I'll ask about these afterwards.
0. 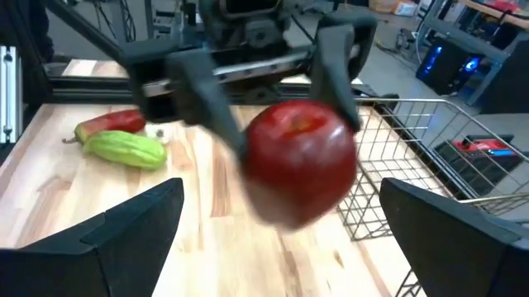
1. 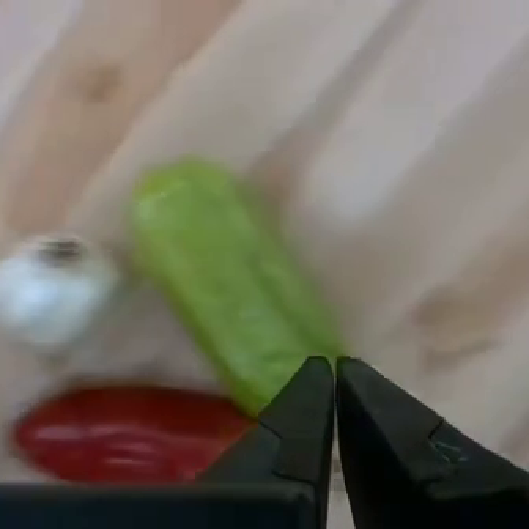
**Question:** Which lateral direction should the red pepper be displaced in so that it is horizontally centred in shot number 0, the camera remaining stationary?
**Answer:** Right

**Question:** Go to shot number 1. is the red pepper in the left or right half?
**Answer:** Left

